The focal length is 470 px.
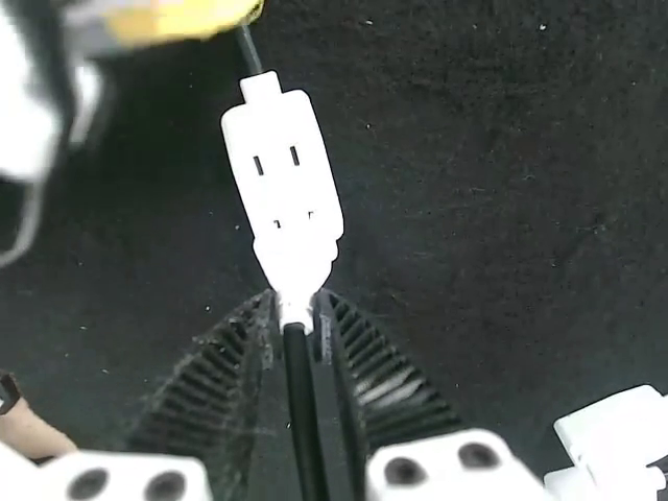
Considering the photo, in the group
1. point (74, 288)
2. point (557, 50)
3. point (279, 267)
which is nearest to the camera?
point (279, 267)

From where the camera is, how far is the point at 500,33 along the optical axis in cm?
15.9

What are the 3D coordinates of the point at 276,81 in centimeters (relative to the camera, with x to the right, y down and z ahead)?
(-1.6, -4.9, 14.4)

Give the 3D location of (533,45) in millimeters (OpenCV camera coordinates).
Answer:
(70, -67, 161)

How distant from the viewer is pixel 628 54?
0.165 m

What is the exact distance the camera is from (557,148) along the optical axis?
177 mm

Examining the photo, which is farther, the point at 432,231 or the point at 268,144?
the point at 432,231

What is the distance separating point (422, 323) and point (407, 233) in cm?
4.3

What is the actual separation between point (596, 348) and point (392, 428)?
0.566 ft

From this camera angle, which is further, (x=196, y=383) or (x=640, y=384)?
(x=640, y=384)

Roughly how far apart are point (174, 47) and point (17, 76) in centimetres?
5.2

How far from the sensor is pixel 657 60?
16.7 centimetres

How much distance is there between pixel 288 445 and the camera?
8.63 inches

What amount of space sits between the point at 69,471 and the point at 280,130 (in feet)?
0.334

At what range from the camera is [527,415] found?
0.754 feet

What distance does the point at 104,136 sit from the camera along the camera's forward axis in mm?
163

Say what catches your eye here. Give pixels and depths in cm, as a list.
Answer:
- white outlet socket (283,192): 14.4 cm

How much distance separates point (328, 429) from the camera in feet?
0.730
